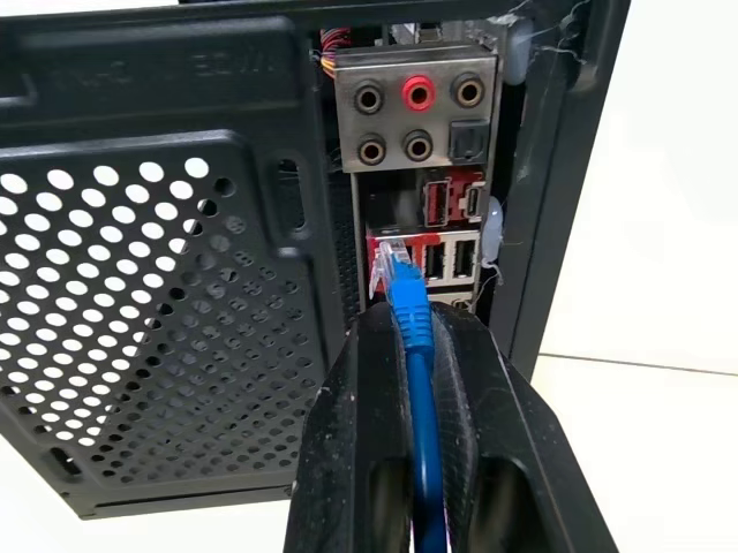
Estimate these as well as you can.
### quick q: point <150, 31> under 7 cm from the cam?
no

### How far from the camera would you say point <72, 372> is?
roughly 15.0 cm

### Tell me if point <239, 217> is beyond 6 cm from the camera.
yes

### how far between point <150, 31> and point <118, 407>
roughly 12.8 cm

### is point <397, 381> more distant from the lens than point <129, 504>
no

### Estimate depth: point <398, 144>.
roughly 12.1 cm

